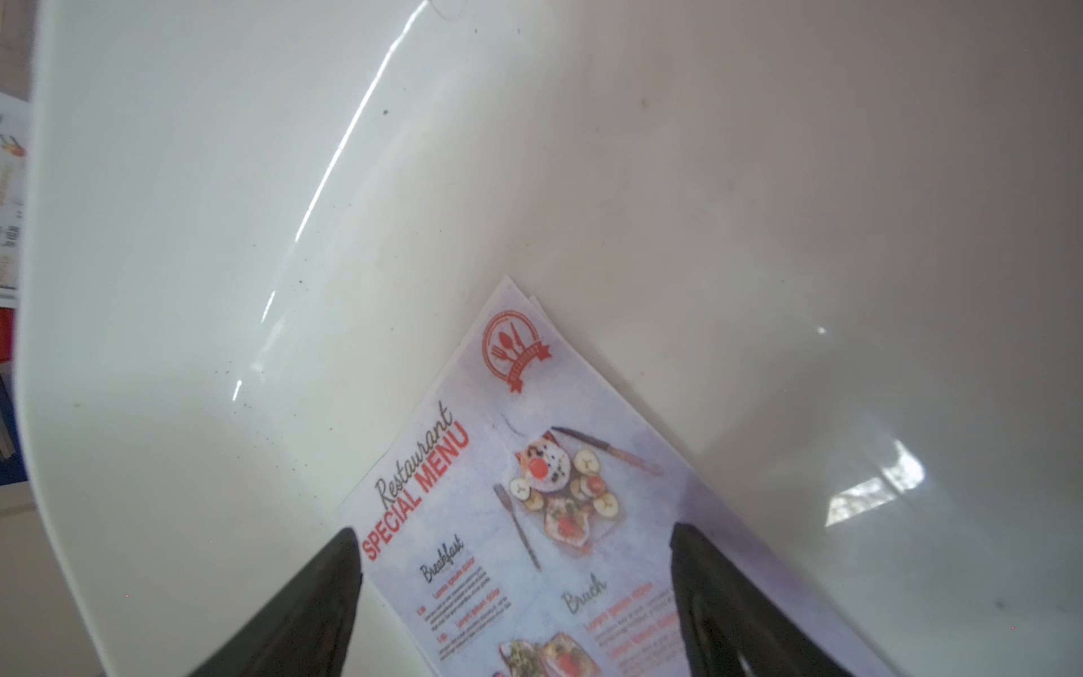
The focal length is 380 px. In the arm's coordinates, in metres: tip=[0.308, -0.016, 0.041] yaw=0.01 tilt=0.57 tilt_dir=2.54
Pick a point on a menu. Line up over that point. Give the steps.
Menu: at (513, 513)
Going straight down, the gripper lands at: (562, 494)
Gap right in the image ≈ -0.017 m
Gap up in the image ≈ -0.012 m
Image right, in the arm's axes = (cos(yaw), sin(yaw)) = (cos(0.01), sin(0.01)) = (1.000, 0.010)
Image up, in the arm's axes = (-sin(yaw), cos(yaw)) = (-0.010, 1.000)
Move = gap right × image right + gap up × image up = -0.017 × (1.000, 0.010) + (-0.012) × (-0.010, 1.000) = (-0.017, -0.012) m
New position = tip + move = (0.308, -0.016) + (-0.017, -0.012) = (0.291, -0.028) m
Distance to move = √((-0.017)² + (-0.012)²) = 0.021 m
Lined up before moving (within 0.02 m)? 0.021 ≥ 0.02, so no
